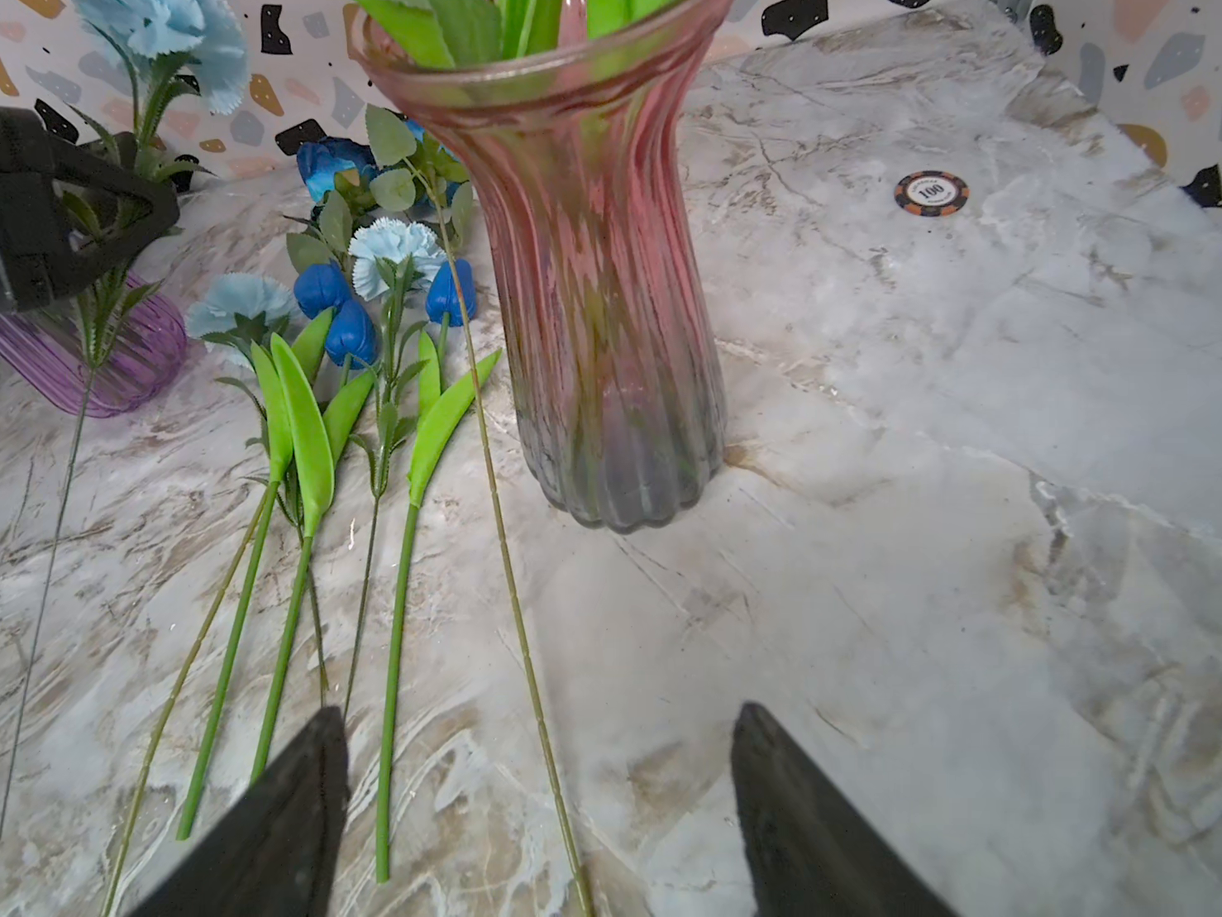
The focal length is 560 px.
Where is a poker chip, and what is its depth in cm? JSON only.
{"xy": [929, 191], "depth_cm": 35.3}
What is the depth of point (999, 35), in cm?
42.3
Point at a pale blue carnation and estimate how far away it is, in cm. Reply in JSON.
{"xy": [389, 240], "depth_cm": 37.6}
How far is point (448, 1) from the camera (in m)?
0.134
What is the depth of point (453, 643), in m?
0.271
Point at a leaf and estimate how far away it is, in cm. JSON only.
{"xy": [312, 450], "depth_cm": 32.8}
